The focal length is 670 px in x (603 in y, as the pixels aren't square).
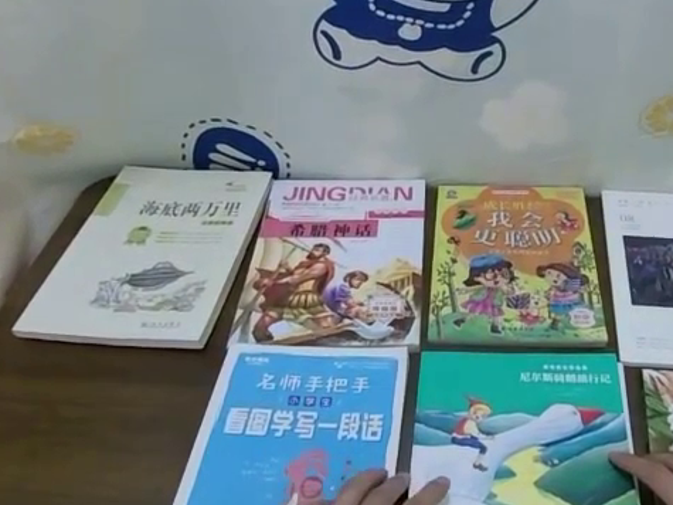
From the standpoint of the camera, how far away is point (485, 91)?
2.049 ft

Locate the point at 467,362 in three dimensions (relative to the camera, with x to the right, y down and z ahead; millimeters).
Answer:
(114, 106, 576)

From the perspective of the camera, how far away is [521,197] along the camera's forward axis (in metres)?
0.71

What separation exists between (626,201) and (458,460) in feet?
1.24

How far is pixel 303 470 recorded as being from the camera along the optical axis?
1.731 ft

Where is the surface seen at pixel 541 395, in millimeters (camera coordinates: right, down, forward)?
(169, 132, 537)

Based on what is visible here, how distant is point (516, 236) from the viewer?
2.205ft

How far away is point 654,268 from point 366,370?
307mm

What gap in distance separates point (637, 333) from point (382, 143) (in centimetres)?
34.0

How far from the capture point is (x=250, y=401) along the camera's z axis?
0.58m

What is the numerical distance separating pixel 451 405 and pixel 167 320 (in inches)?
10.73

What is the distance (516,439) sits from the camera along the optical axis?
0.51 metres

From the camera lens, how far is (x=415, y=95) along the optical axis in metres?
0.64

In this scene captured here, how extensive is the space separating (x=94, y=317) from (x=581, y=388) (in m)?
0.44

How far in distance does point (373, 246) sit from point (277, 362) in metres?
0.17

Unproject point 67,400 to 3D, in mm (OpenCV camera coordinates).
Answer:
(-221, 136, 620)

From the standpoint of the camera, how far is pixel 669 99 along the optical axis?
1.897 feet

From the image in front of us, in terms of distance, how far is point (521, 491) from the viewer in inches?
19.04
